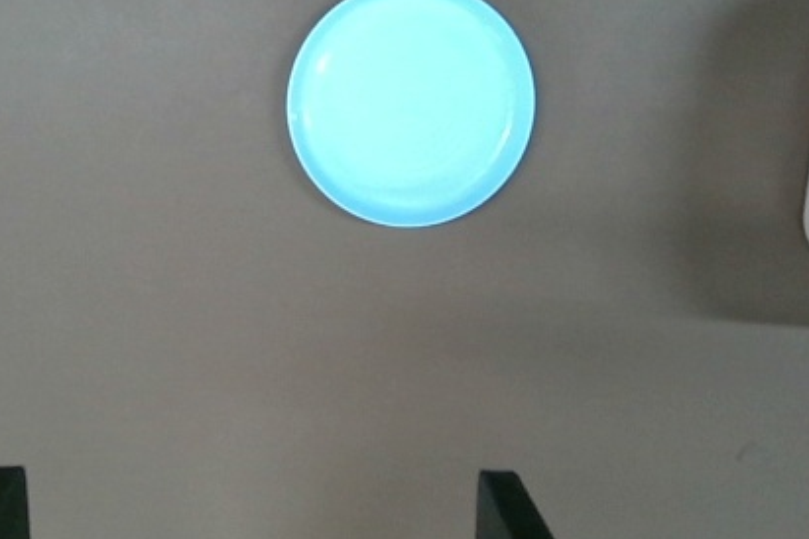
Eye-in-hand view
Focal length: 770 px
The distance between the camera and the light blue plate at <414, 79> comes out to 0.585 metres.
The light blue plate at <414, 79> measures 0.186 metres across.
